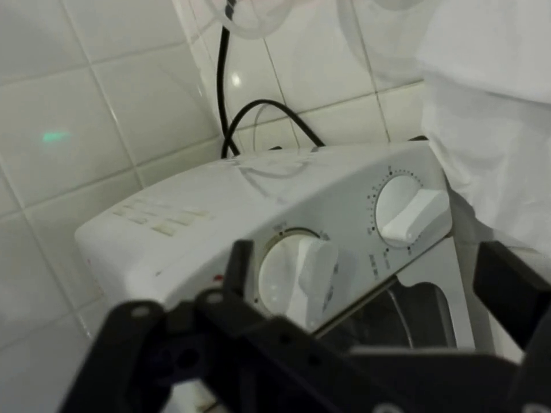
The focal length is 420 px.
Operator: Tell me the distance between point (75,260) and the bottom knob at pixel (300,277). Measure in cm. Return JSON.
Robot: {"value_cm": 33.4}
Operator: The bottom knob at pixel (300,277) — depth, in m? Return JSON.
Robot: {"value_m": 0.184}
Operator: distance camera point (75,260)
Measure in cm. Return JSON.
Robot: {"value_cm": 43.7}
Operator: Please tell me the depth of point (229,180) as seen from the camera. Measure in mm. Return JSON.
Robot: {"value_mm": 291}
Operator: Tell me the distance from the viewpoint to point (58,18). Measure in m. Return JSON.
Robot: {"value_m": 0.429}
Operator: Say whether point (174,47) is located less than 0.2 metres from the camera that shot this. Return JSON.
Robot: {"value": false}
